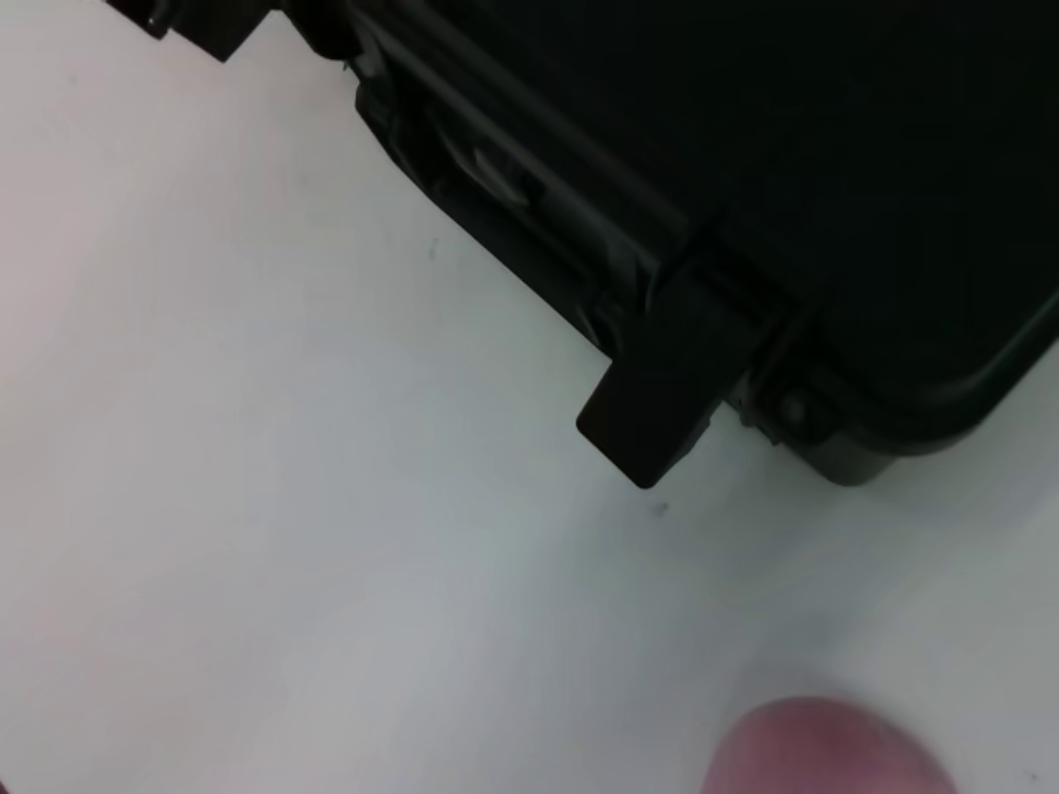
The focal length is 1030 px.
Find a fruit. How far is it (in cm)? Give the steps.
Pixel: (828, 753)
Edges: (718, 745), (920, 745)
Size in the image = 920 - 718 = 202 px
True size ≈ 5.5 cm
Depth = focal length × true size / size in the image = 1030 × 5.5 / 202 = 28.0 cm
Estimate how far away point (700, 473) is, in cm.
32.0
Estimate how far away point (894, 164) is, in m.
0.210
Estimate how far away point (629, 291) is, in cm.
26.5
